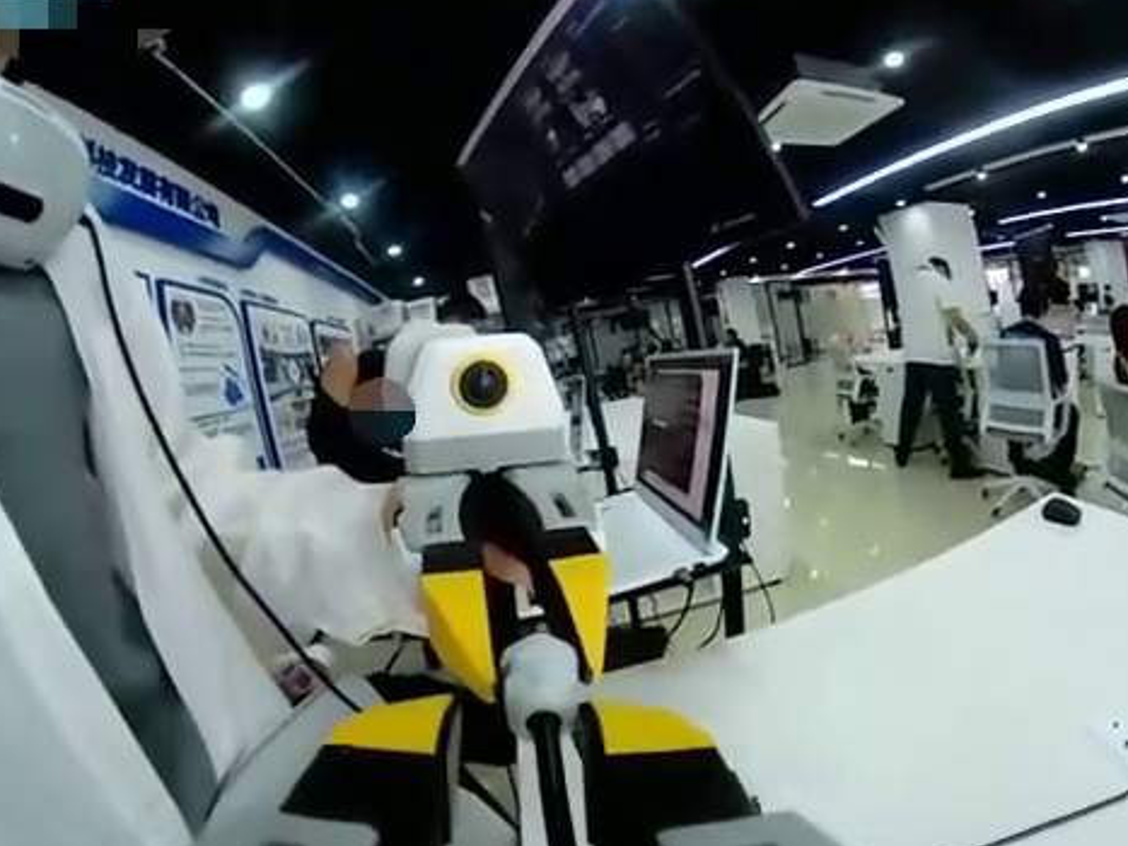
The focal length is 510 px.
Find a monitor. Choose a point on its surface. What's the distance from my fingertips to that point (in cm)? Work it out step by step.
Where the fingertips would meet: at (541, 707), depth ≈ 12.5 cm
Monitor: at (689, 390), depth ≈ 67.1 cm
Ahead = object depth - fingertip depth = 67.1 - 12.5 = 54.6 cm
Right of the fingertips ≈ 22.1 cm
Down from the fingertips ≈ -17.9 cm
Total distance = √(ahead² + right² + down²) = √(54.6² + 22.1² + (-17.9)²) = 61.6 cm
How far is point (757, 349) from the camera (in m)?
5.086
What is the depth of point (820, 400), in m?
4.565
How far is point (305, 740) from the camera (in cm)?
28.5
